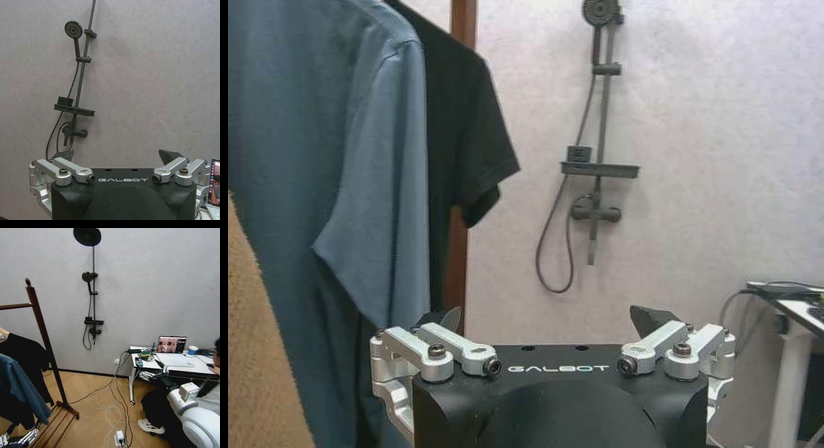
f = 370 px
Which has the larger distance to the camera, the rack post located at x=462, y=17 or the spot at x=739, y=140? spot at x=739, y=140
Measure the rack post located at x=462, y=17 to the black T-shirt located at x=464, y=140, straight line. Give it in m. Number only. 0.37
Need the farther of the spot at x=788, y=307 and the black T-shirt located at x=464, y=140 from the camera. spot at x=788, y=307
